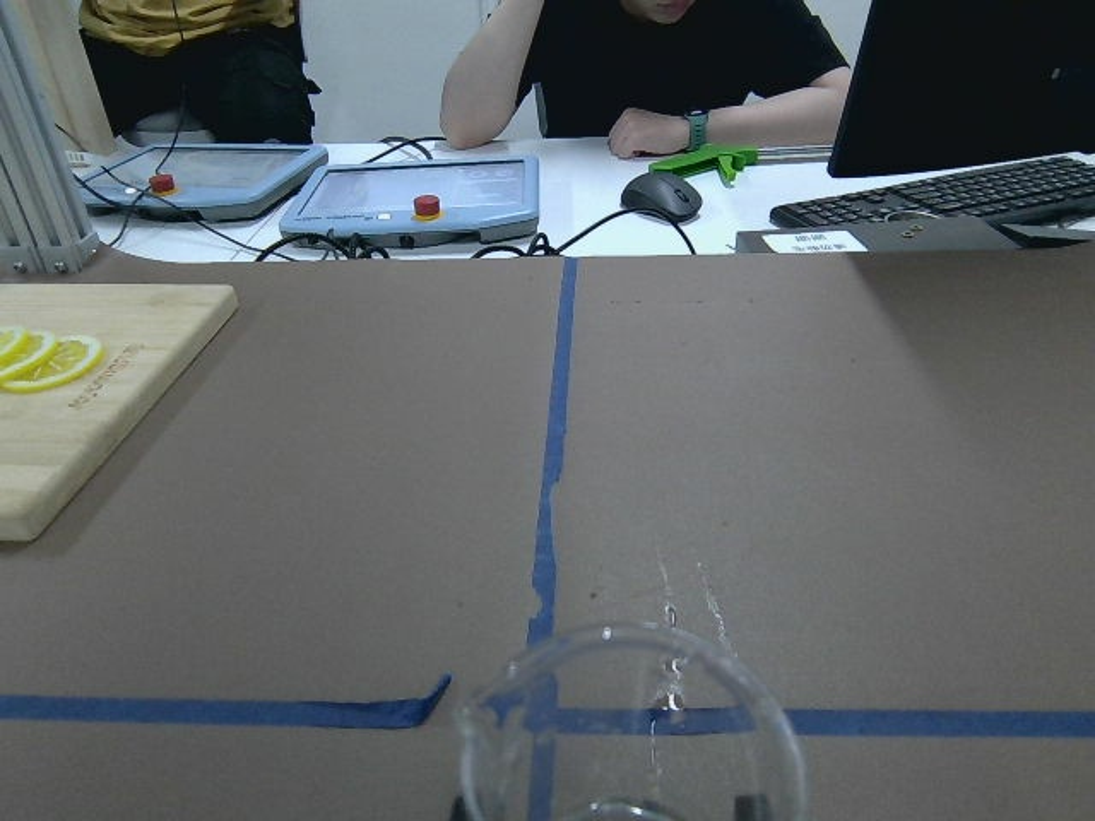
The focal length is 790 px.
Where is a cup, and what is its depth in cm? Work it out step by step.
Location: (640, 722)
Edge pixels: (457, 722), (787, 722)
Apparent size = 787 - 457 = 330 px
True size ≈ 11.5 cm
Depth = focal length * true size / apparent size = 790 * 11.5 / 330 = 27.5 cm
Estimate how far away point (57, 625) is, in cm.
32.4
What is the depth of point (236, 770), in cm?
26.8
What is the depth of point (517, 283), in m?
0.57
